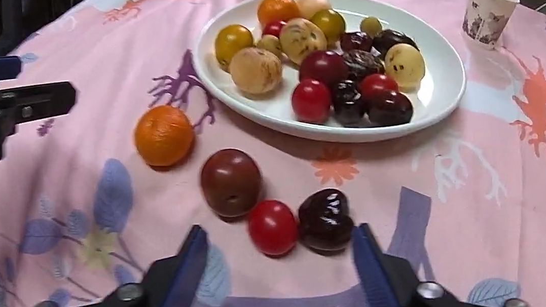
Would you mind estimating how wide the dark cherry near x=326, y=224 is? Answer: To fit around the dark cherry near x=326, y=224, the fingers should spread 2.9 cm.
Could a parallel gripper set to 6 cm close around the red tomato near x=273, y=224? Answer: Yes.
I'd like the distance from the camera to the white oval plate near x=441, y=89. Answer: The distance between the camera and the white oval plate near x=441, y=89 comes out to 24.9 cm.
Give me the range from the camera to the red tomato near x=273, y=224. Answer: As far as I can tell, the red tomato near x=273, y=224 is 16.6 cm from the camera.
